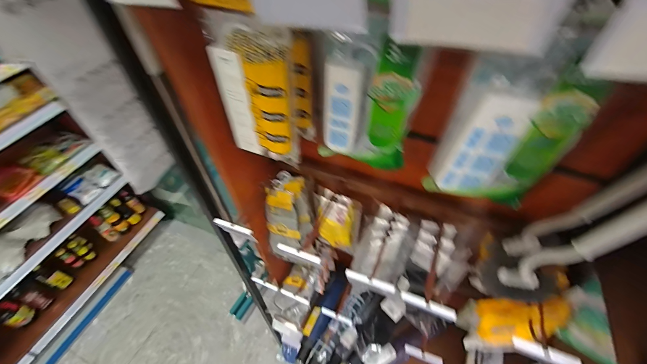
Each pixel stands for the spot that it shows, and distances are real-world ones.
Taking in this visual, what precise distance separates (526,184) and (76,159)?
1.756 m

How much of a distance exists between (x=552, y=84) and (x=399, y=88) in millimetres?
168

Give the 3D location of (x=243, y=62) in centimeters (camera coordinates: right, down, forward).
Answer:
(-10.7, -16.1, 38.7)

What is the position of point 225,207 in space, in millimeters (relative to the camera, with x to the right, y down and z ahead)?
(-215, 55, 630)

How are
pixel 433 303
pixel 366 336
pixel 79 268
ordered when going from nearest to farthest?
1. pixel 433 303
2. pixel 366 336
3. pixel 79 268

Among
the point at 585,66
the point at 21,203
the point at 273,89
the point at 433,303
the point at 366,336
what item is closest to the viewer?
the point at 585,66

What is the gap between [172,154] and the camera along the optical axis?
50.1cm

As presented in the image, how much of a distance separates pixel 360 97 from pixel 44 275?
1.851 meters

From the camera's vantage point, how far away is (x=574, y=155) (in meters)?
0.453

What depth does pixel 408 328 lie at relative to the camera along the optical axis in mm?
918

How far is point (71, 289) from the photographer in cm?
152.5

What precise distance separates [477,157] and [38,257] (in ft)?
5.839

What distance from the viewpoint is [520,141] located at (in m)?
0.373

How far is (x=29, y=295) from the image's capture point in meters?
1.382

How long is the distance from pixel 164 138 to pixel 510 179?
545 millimetres

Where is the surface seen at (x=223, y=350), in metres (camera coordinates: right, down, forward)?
(-0.518, 0.876, 1.495)

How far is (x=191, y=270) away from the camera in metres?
1.792

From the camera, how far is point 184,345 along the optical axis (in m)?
1.504

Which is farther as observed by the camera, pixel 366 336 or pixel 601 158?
pixel 366 336

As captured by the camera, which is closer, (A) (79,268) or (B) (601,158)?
(B) (601,158)

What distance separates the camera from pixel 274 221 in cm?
76.6

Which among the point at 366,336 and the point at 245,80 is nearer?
the point at 245,80

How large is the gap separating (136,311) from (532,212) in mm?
1948
